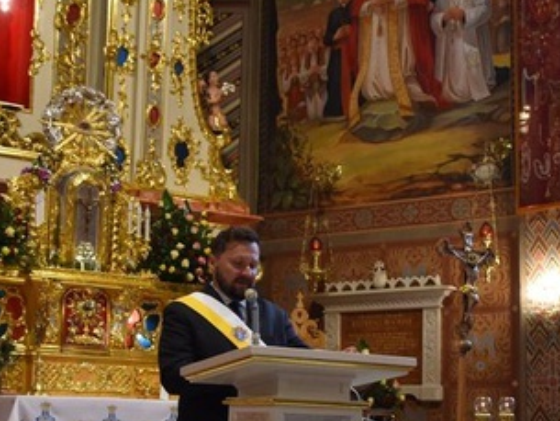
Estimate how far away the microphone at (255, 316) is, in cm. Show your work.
Edges: (251, 287), (255, 346)
Real span across the line of sight ≈ 20.8 cm
Span in pixels = √((255 − 251)² + (346 − 287)²) = 59 px
Focal length ≈ 1110 px
Distance from the camera = focal length × real span / span in pixels = 1110 × 20.8 / 59 = 391.3 cm
